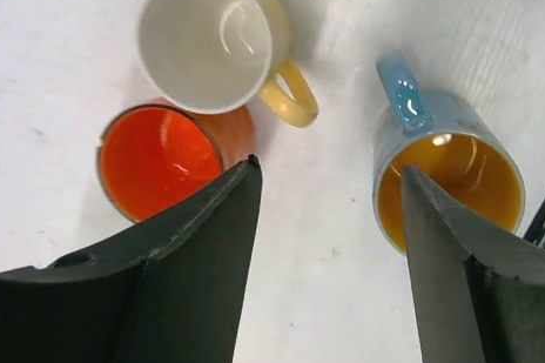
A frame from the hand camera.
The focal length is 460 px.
Imagine wiping the image blank with a sideways stroke beginning at the left border. Does the orange mug @ (161,150) vanish ahead of the centre point?
yes

To get rid of the orange mug @ (161,150) with a single half-width crop, which side should I cut away, left or right?
left

Could a small rightward step, from the camera's view, help line the gripper up with the yellow mug @ (213,39)?
no

Would a rule saying the gripper must be to the left of the yellow mug @ (213,39), in the camera's view, be satisfied?
no

